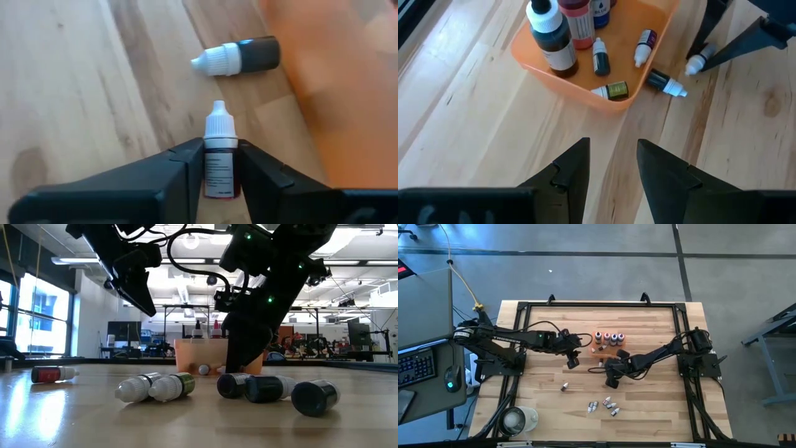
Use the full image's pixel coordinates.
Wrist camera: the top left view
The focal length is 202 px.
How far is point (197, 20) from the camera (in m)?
0.123
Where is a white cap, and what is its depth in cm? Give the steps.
Location: (219, 124)
Edge pixels: (206, 124), (234, 123)
Size in pixels = sqrt((234 - 206)^2 + (124 - 123)^2) = 28 px
Physical size: about 1.4 cm
Distance = focal length * physical size / size in pixels = 202 * 1.4 / 28 = 10.1 cm
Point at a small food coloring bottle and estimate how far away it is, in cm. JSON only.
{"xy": [219, 163], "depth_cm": 9.1}
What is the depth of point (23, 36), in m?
0.112
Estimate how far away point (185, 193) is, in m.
0.061
